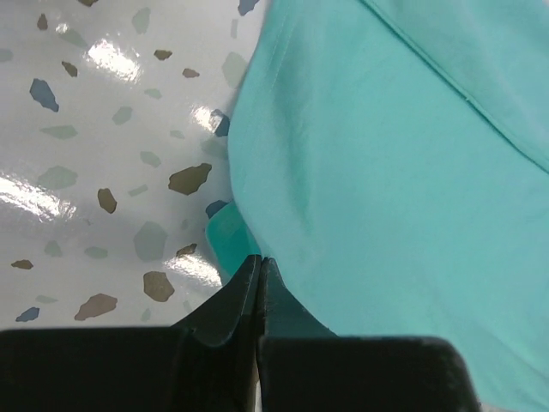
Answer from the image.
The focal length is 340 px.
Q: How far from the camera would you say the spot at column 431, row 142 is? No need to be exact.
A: Its depth is about 26cm.
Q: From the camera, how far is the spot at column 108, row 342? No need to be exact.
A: The camera is 3cm from the spot at column 108, row 342.
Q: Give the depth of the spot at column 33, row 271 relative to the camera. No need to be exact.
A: Estimated at 17cm.
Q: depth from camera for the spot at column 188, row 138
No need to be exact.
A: About 19cm from the camera.
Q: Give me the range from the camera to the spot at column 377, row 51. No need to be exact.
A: The depth is 23cm.
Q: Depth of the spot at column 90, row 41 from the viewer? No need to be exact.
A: Around 16cm.
